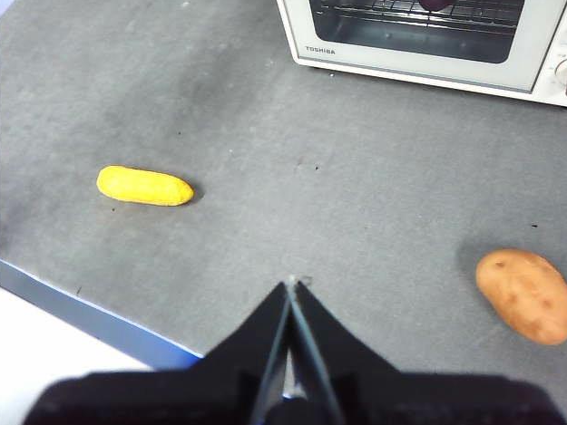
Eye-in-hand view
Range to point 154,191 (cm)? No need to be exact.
51 centimetres
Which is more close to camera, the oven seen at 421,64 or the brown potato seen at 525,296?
The brown potato
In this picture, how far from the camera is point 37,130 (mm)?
661 millimetres
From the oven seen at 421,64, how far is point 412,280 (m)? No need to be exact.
0.25 metres
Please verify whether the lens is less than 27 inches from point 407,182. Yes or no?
Yes
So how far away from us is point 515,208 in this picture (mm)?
436 millimetres
